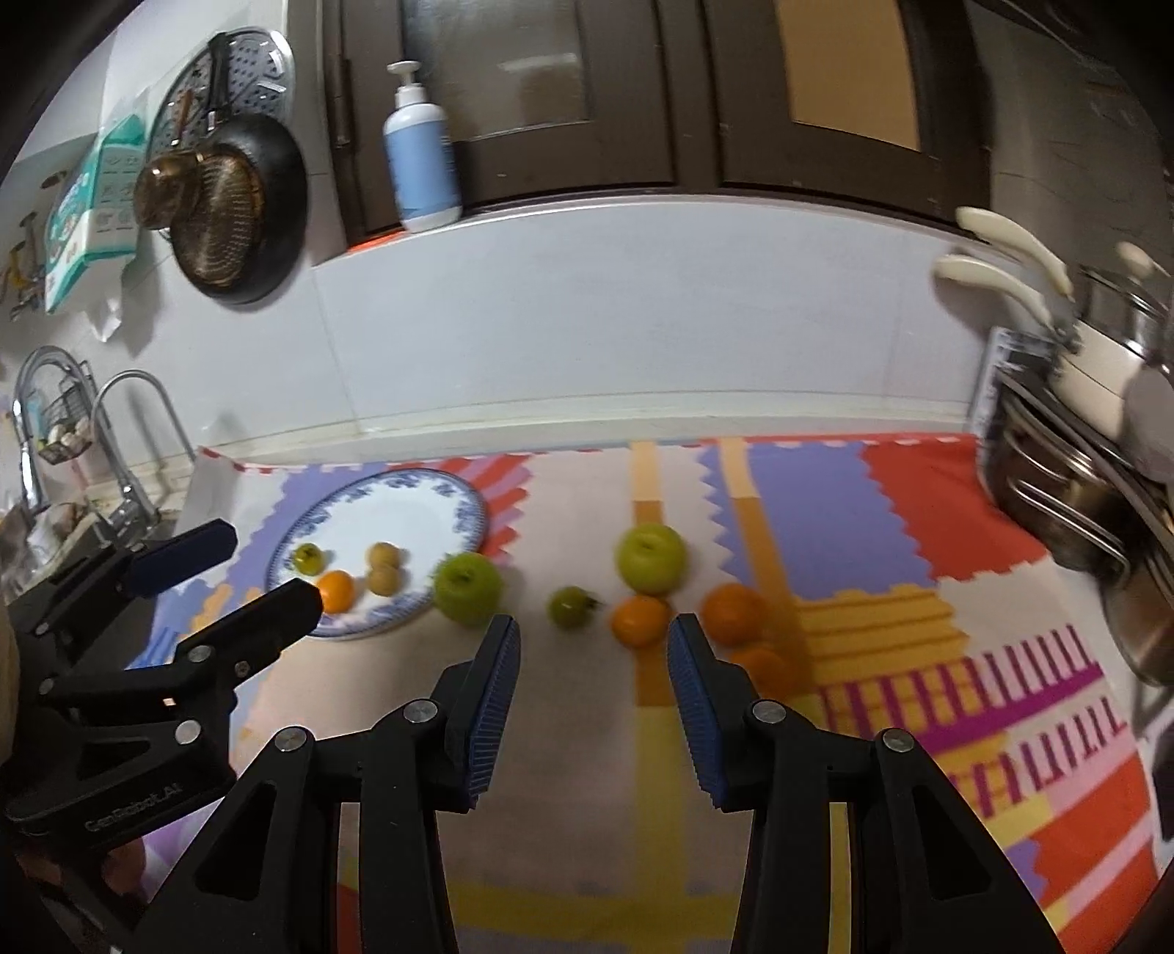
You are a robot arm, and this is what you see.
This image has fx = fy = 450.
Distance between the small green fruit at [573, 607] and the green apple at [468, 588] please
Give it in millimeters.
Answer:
69 millimeters
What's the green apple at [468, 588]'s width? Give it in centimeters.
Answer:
4.8 centimeters
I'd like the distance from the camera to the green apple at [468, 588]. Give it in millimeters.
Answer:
280 millimeters
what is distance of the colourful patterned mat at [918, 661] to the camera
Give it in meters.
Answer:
0.232 meters
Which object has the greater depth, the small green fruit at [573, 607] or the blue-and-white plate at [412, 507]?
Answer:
the blue-and-white plate
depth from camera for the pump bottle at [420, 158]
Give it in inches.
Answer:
11.7 inches
